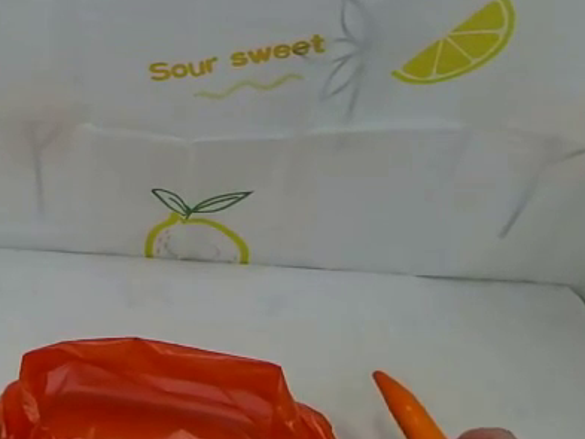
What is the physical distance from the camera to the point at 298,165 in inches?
31.22

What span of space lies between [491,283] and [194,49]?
53.2 centimetres

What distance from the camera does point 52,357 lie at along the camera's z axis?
25.34 inches

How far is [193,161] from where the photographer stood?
2.509 ft

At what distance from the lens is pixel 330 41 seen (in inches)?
26.23

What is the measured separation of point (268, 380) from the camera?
27.06 inches

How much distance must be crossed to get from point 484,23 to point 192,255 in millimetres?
457

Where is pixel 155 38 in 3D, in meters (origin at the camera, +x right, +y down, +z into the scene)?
(-0.124, -0.187, 0.633)

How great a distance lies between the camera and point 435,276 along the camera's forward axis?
3.182 ft

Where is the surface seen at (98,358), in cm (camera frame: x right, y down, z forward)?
(-17.8, 14.3, 65.7)

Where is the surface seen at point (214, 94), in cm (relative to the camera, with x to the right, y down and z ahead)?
(-7.3, -13.5, 68.9)

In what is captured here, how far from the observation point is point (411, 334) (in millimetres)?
880

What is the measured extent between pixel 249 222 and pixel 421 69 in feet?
0.91

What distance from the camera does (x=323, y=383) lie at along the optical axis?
0.79 meters

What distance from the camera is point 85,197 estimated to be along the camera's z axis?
0.80 meters
